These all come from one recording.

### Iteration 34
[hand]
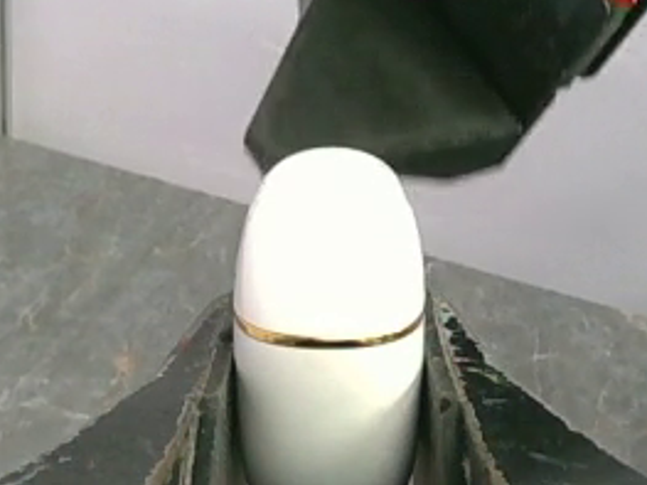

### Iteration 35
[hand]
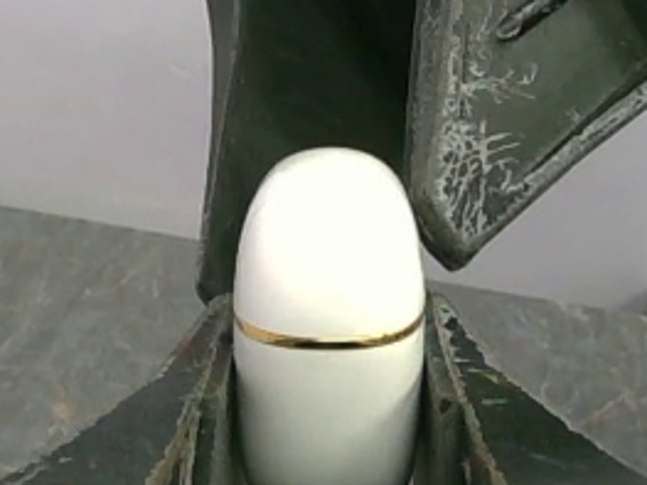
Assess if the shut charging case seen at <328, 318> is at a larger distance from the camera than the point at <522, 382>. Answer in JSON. {"answer": false}
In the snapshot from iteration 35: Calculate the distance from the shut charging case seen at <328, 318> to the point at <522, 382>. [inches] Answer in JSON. {"answer_in": 23.2}
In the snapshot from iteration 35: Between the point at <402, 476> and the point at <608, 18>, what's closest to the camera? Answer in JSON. {"answer": "point at <402, 476>"}
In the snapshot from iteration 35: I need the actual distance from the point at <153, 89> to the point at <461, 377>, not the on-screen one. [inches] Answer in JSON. {"answer_in": 31.0}
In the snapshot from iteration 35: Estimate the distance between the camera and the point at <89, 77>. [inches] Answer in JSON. {"answer_in": 34.6}
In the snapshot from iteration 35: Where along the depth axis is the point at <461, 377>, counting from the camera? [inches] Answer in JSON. {"answer_in": 4.4}
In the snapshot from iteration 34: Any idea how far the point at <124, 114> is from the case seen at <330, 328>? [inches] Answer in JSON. {"answer_in": 34.0}
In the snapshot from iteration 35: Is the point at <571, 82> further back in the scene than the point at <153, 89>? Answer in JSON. {"answer": false}
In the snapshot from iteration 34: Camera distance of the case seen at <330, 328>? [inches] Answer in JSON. {"answer_in": 4.1}
